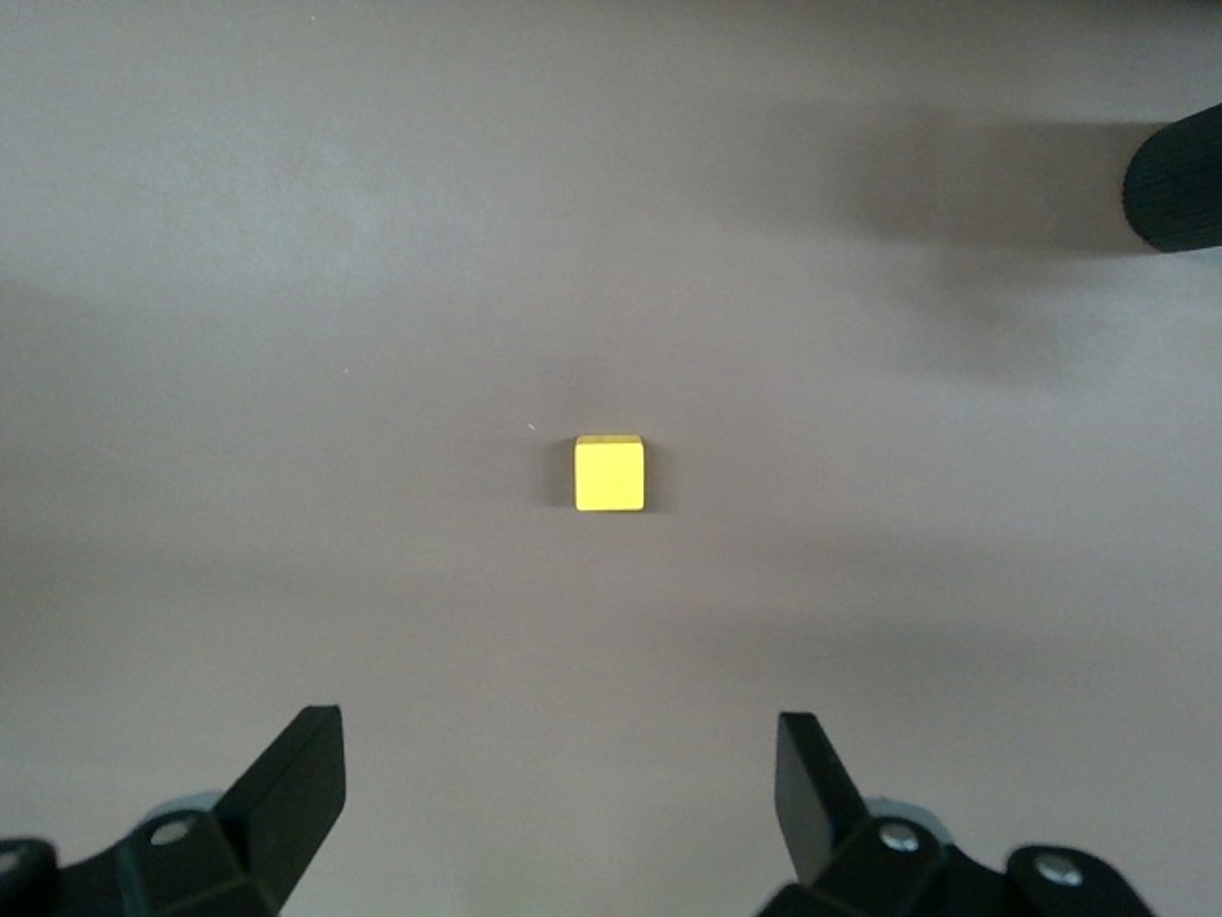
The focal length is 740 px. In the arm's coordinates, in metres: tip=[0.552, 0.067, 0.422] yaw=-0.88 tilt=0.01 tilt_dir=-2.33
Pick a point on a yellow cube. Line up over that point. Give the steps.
Yellow cube: at (608, 463)
Going straight down, the gripper lands at: (595, 477)
Gap right in the picture ≈ 0.010 m
Gap up in the picture ≈ 0.010 m
Picture right, in the arm's axes = (cos(yaw), sin(yaw)) = (cos(-0.88), sin(-0.88)) = (0.637, -0.771)
Picture up, in the arm's axes = (-sin(yaw), cos(yaw)) = (0.771, 0.637)
Move = gap right × picture right + gap up × picture up = 0.010 × (0.637, -0.771) + 0.010 × (0.771, 0.637) = (0.014, -0.001) m
Goal = tip + move = (0.552, 0.067) + (0.014, -0.001) = (0.566, 0.066) m
Length of the move = √(0.014² + (-0.001)²) = 0.014 m
Lined up to begin with (within 0.02 m)? 0.014 < 0.02, so yes
